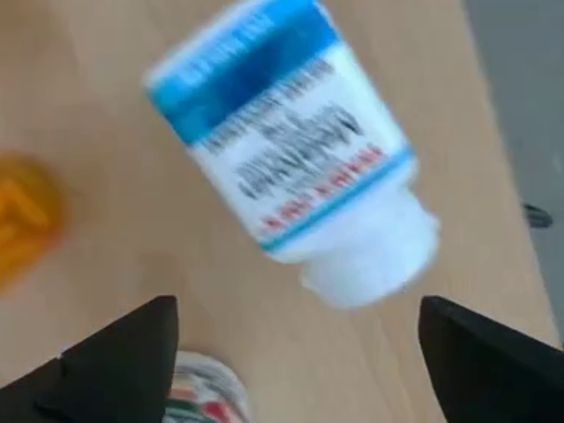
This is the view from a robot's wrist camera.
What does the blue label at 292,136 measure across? 4.8 centimeters
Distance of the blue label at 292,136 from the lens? 12.2 centimeters
